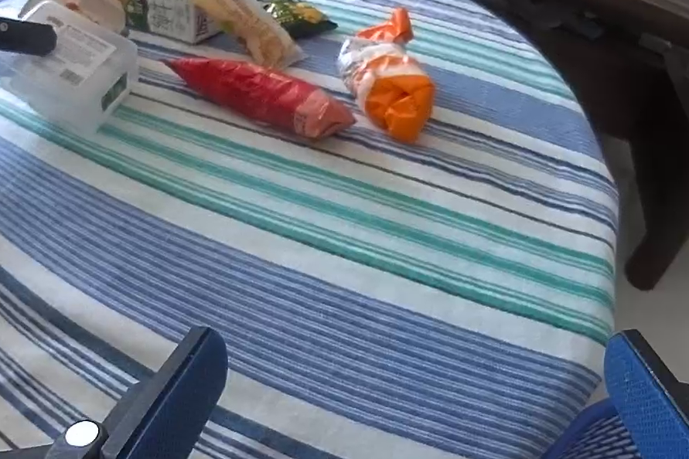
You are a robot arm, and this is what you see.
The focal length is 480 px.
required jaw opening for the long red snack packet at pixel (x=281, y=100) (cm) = 2.9
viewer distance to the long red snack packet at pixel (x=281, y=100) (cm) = 24.4
